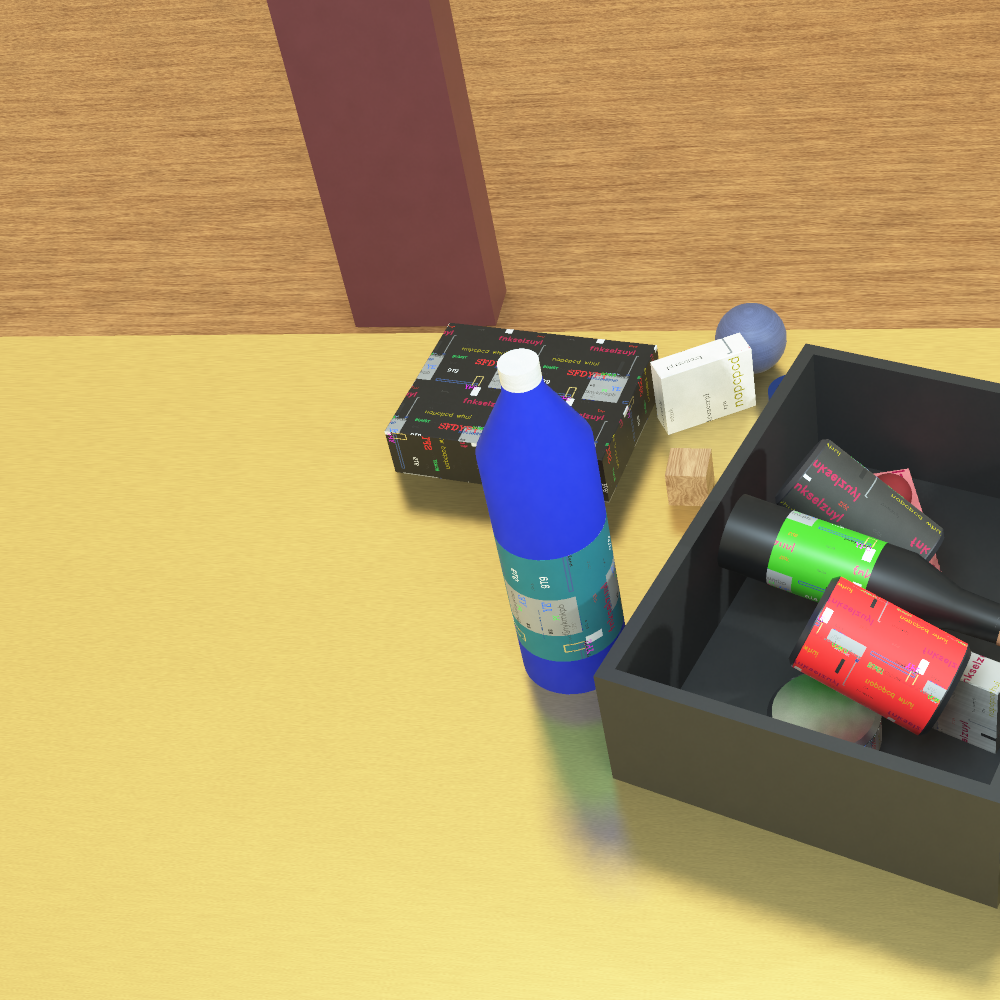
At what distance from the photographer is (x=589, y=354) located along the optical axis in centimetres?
168.3

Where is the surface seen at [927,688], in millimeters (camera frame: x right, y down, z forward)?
(296, 131, 1249)

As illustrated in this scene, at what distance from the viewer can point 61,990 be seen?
1.33m

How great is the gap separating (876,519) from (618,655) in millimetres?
240

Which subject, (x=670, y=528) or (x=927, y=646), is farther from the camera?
(x=670, y=528)

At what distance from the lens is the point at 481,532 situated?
5.280 ft

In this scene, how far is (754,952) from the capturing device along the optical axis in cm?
125.7

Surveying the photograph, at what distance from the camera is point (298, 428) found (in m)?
1.76

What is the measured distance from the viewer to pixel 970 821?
1.20 metres

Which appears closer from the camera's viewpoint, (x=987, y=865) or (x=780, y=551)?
(x=987, y=865)

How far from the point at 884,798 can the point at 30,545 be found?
85.9 centimetres

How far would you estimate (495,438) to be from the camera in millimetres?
1302

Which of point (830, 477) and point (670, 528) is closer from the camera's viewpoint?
point (830, 477)

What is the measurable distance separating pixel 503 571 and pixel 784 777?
0.898ft

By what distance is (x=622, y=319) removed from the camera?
319.5 centimetres

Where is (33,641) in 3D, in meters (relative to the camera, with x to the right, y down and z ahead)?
(-0.414, 0.126, 1.601)

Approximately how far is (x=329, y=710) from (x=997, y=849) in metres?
0.55
